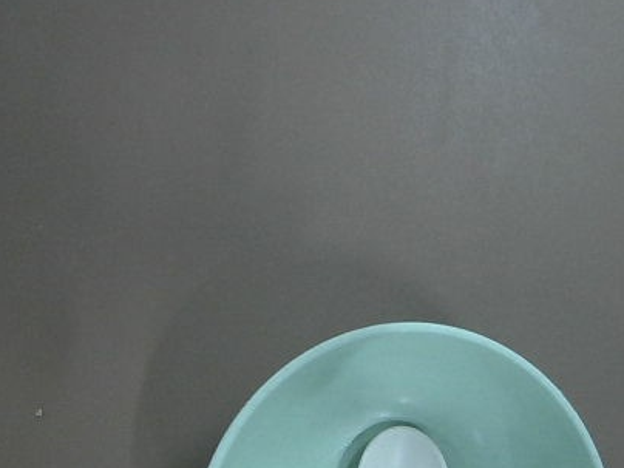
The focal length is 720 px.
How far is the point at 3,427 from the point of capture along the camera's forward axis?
254 mm

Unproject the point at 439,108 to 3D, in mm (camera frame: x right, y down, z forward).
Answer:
(54, -53, 305)

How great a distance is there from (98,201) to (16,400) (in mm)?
76

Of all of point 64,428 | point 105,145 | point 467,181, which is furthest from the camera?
point 467,181

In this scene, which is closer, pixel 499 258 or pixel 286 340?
pixel 286 340

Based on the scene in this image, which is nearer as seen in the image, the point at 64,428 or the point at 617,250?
the point at 64,428

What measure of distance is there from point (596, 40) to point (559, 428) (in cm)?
18.6

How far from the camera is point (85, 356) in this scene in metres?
0.263

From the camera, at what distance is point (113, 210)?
0.275m

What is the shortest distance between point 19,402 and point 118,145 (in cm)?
9.9

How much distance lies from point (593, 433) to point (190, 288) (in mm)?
174

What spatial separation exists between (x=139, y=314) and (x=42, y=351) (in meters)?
0.035

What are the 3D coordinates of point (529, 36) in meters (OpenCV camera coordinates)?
(0.097, -0.089, 0.319)

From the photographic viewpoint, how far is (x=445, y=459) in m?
0.264

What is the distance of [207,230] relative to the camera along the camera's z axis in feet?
0.915

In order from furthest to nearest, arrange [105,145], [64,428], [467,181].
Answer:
1. [467,181]
2. [105,145]
3. [64,428]

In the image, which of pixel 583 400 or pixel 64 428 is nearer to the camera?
pixel 64 428

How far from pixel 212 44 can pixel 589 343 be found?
19.9cm

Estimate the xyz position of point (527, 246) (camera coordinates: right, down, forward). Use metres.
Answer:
(0.091, 0.005, 0.299)

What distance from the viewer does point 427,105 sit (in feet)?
0.997

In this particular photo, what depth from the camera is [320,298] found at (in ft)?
0.920

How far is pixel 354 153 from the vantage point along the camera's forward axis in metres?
0.295

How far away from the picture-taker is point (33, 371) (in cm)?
25.9
